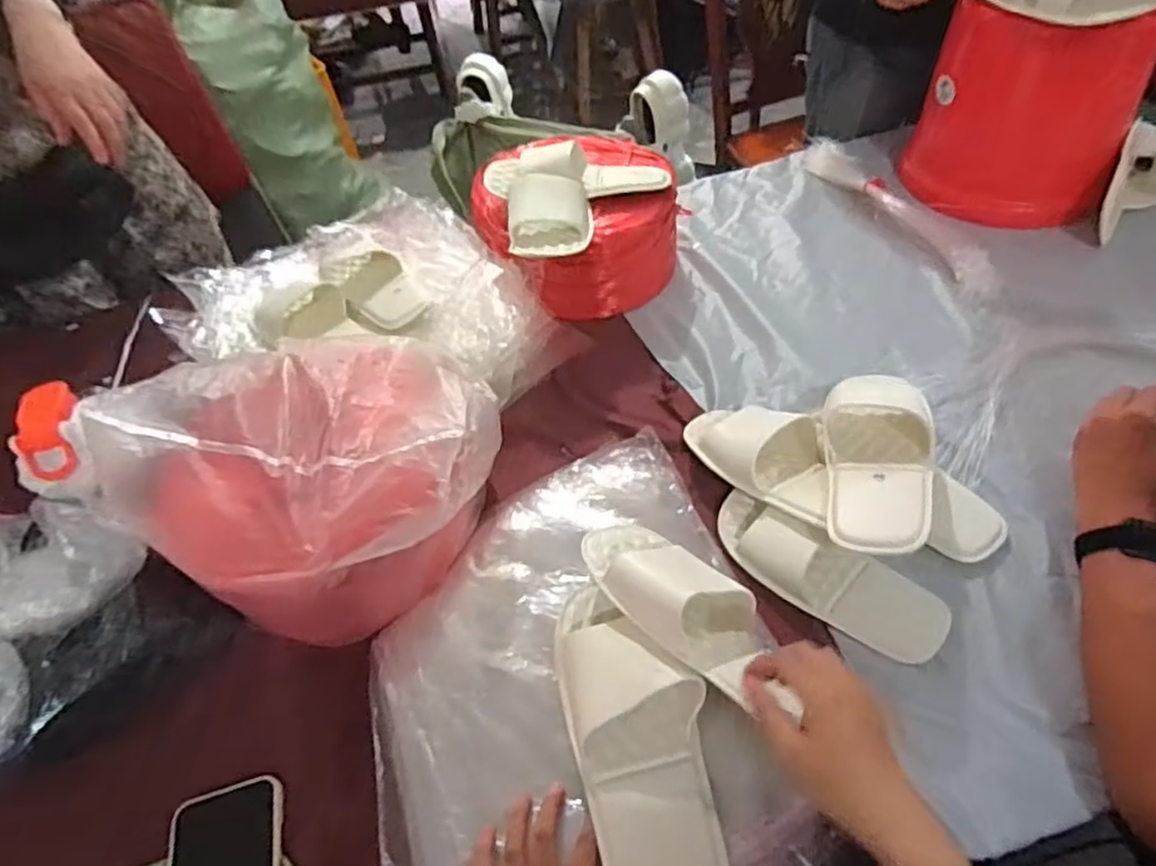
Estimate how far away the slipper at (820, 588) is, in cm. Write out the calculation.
Edges: (717, 521), (944, 642)
Actual size across the view ≈ 24.3 cm
Size in the image = √((944 - 717)² + (642 - 521)²) = 257 px
Focal length ≈ 650 px
Depth = focal length · actual size / size in the image = 650 · 24.3 / 257 = 61.5 cm
